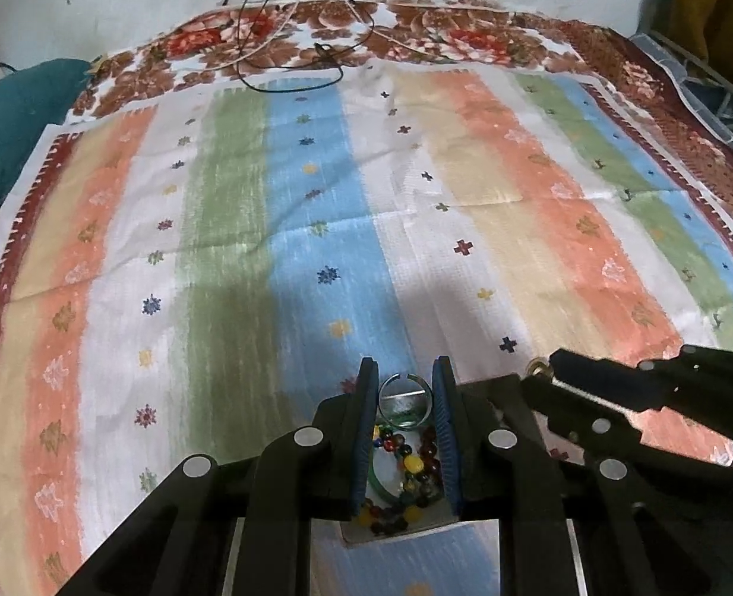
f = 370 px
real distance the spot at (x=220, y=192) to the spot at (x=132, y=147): 24.1 cm
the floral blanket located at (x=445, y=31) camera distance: 68.5 cm
